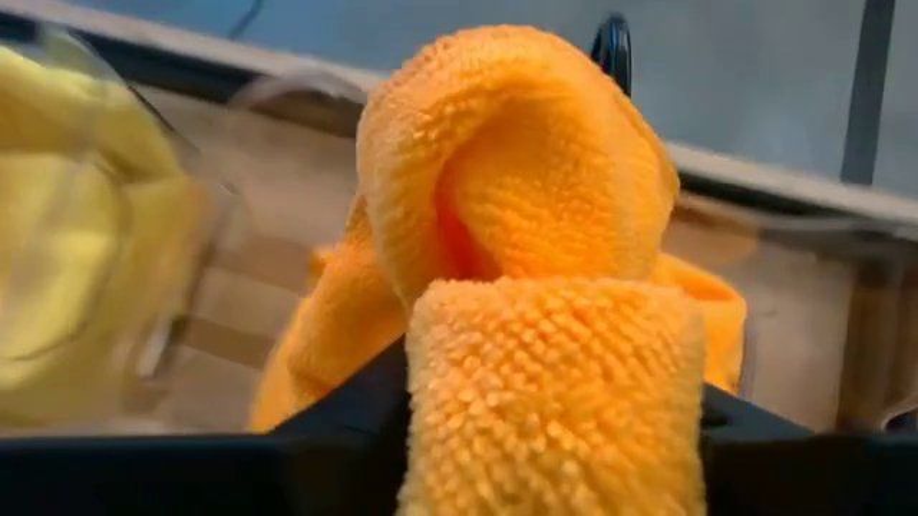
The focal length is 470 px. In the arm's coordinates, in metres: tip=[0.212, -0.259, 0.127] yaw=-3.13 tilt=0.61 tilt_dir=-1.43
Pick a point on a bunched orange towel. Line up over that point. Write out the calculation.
Bunched orange towel: pixel (531, 171)
Spot straight below the gripper: (512, 337)
Error right in the picture ≈ 0.004 m
Error up in the picture ≈ 0.028 m
Picture right, in the arm's axes = (cos(yaw), sin(yaw)) = (cos(-3.13), sin(-3.13)) = (-1.000, -0.012)
Picture up, in the arm's axes = (-sin(yaw), cos(yaw)) = (0.012, -1.000)
Move = error right · picture right + error up · picture up = 0.004 · (-1.000, -0.012) + 0.028 · (0.012, -1.000) = (-0.004, -0.028) m
New position = tip + move = (0.212, -0.259) + (-0.004, -0.028) = (0.208, -0.287) m
Distance to move = √((-0.004)² + (-0.028)²) = 0.028 m
Already lined up (within 0.02 m)? 0.028 ≥ 0.02, so no
